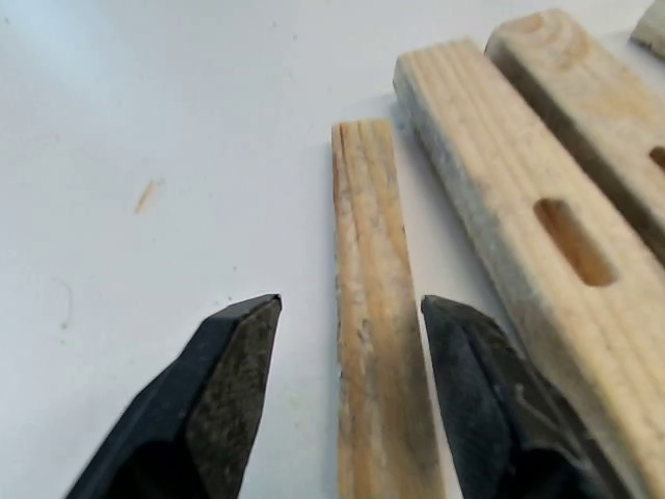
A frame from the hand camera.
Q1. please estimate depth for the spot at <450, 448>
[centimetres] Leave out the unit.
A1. 7.8

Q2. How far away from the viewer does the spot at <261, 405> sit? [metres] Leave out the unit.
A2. 0.079

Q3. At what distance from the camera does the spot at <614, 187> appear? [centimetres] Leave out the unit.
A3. 10.2

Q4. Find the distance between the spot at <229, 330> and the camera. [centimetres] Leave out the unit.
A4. 6.8

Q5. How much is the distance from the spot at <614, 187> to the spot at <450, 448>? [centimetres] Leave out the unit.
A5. 9.7

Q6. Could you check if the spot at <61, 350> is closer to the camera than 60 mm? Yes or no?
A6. no

